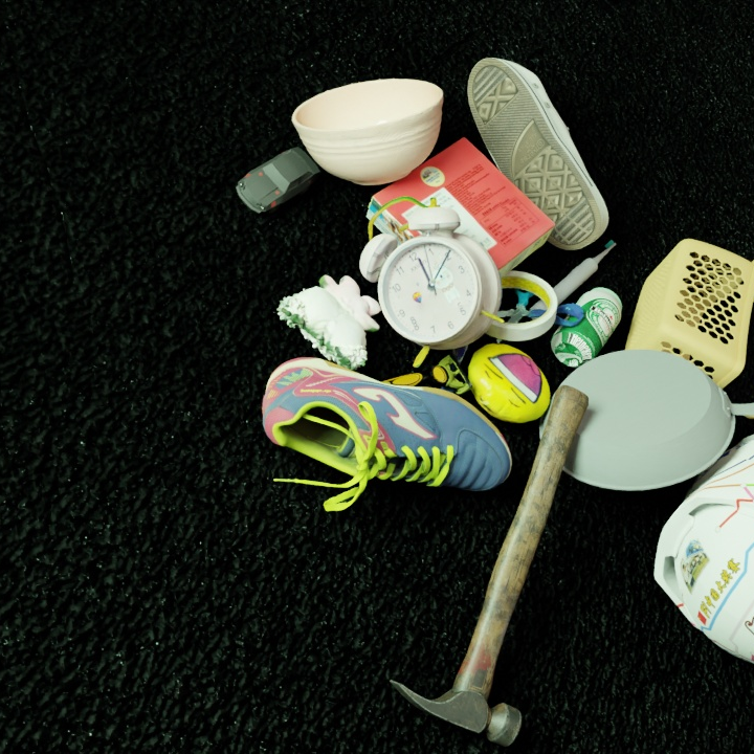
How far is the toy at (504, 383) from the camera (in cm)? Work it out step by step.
Edge pixels: (470, 384), (549, 384)
Real span ≈ 8.2 cm
Span in pixels = 549 - 470 = 79 px
Focal length ≈ 960 px
Distance from the camera = focal length · real span / span in pixels = 960 · 8.2 / 79 = 99.6 cm
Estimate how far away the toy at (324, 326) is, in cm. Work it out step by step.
Edge pixels: (284, 297), (363, 365)
Real span ≈ 9.8 cm
Span in pixels = √((363 - 284)² + (365 - 297)²) = 104 px
Distance from the camera = focal length · real span / span in pixels = 960 · 9.8 / 104 = 90.5 cm
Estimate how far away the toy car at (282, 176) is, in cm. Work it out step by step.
Edge pixels: (242, 201), (313, 159)
Real span ≈ 8.0 cm
Span in pixels = √((313 - 242)² + (201 - 159)²) = 82 px
Distance from the camera = focal length · real span / span in pixels = 960 · 8.0 / 82 = 93.7 cm
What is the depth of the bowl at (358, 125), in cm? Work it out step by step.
Edge pixels: (291, 121), (441, 121)
Real span ≈ 15.3 cm
Span in pixels = 441 - 291 = 150 px
Distance from the camera = focal length · real span / span in pixels = 960 · 15.3 / 150 = 97.9 cm
